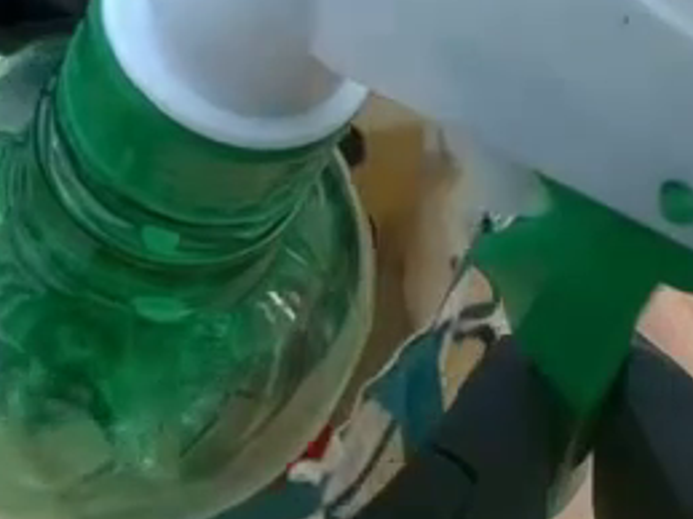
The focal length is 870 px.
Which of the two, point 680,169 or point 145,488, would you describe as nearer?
point 680,169

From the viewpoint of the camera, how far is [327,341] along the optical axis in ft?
0.549

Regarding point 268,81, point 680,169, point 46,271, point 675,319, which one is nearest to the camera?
point 680,169

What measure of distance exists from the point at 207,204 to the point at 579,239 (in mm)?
58

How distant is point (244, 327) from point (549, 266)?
0.077 meters

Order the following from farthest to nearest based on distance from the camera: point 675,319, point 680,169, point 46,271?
point 675,319, point 46,271, point 680,169

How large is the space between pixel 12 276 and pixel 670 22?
0.113 m

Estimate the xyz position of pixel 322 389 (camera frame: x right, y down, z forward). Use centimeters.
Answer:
(-0.4, 2.5, 16.9)

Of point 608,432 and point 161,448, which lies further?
point 161,448

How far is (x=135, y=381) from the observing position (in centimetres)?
15.1

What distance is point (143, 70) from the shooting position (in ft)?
0.355

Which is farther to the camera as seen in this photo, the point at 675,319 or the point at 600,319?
the point at 675,319

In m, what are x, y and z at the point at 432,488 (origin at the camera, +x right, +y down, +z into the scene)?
(0.007, 0.017, 0.066)

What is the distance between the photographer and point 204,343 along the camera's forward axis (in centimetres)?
15.3

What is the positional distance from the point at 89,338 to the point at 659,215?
0.329 ft

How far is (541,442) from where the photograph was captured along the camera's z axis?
7.4 cm

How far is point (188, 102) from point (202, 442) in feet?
0.233

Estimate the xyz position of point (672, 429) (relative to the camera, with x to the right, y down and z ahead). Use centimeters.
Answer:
(2.9, 1.5, 7.4)

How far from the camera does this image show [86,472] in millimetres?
153

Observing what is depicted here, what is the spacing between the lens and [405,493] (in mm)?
66

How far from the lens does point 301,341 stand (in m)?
0.163

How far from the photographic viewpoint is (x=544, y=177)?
8.7 centimetres
